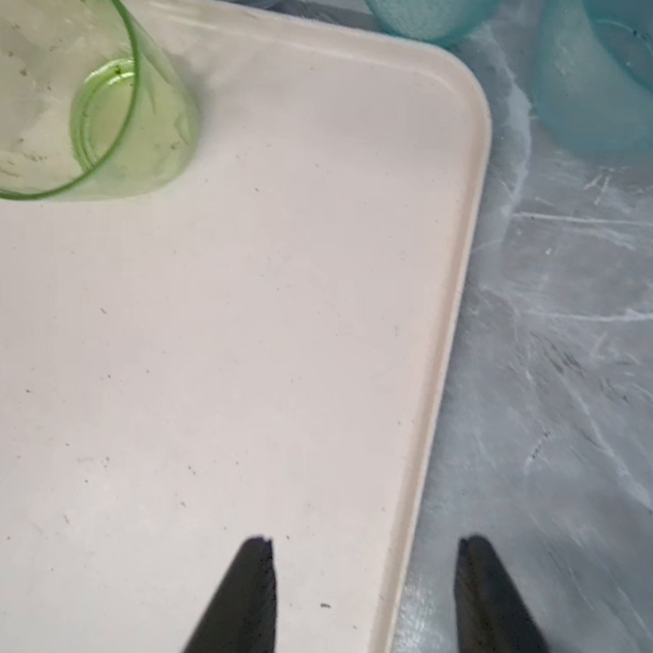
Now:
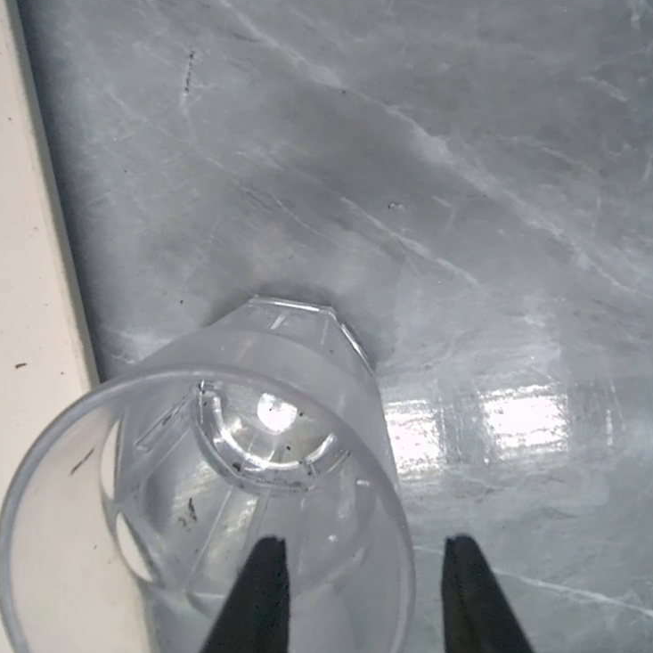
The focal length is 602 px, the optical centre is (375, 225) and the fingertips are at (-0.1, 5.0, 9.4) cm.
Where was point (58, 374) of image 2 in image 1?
[352, 626]
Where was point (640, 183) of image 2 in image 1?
out of view
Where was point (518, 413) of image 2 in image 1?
out of view
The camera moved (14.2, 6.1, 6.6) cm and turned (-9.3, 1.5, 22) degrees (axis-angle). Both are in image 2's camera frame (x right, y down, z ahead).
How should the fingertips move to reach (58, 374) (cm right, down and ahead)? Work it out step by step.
Same point in image 1: (352, 626)
Lens distortion: small
Without the rotation = (352, 626) rotated by (9.3, -1.5, -22) degrees = (460, 484)
Parallax in x = 460 - 58 = 402 px
Pixels from centre = 460 - 375 = 85 px
Depth = (focal length * move right - pixels from centre * move ahead) / parallax = (602 * 14.2 - 85 * 6.6) / 402 = (8548.4 - 561) / 402 = 7987.4 / 402 = 19.9 cm
Right of the camera ≈ -10.5 cm
Down from the camera ≈ 4.6 cm
Offset = (right, down, depth) - fingertips = (-10.5, 4.6, 19.9) - (-0.1, 5.0, 9.4) = (-10.4, -0.4, 10.5) cm
Between the fingers? no
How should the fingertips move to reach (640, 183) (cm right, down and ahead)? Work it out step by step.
Same point in image 1: out of view, so can't triangulate
Estimated depth ≈ 19.6 cm
Right of the camera = (x - centre x) * depth / focal length = (640 - 375) * 19.6 / 602 = 8.6 cm
Down from the camera = (y - centre y) * depth / focal length = (183 - 225) * 19.6 / 602 = -1.4 cm
Offset = (right, down, depth) - fingertips = (8.6, -1.4, 19.6) - (-0.1, 5.0, 9.4) = (8.7, -6.4, 10.2) cm
Between the fingers? no
